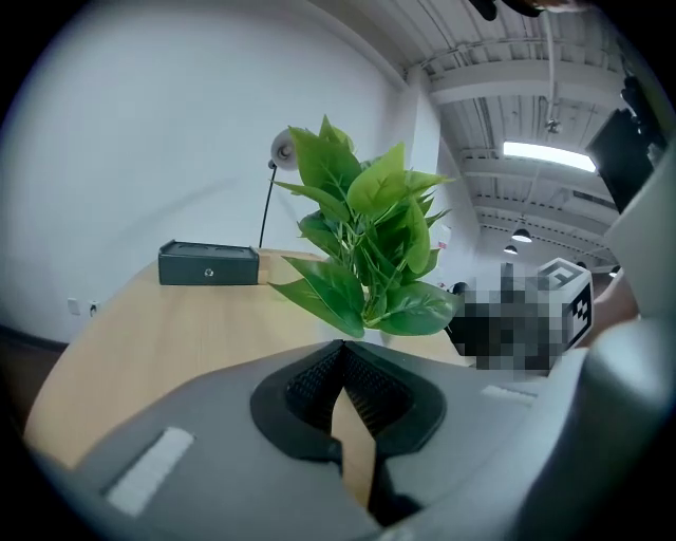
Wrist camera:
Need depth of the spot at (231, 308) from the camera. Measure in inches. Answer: 10.3 inches.
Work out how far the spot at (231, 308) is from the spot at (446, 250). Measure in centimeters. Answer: 196.4 centimeters.
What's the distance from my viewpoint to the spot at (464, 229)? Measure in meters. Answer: 3.009 meters.
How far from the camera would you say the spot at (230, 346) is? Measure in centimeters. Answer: 17.9 centimeters.
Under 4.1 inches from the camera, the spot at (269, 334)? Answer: No.
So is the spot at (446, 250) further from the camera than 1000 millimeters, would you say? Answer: Yes.
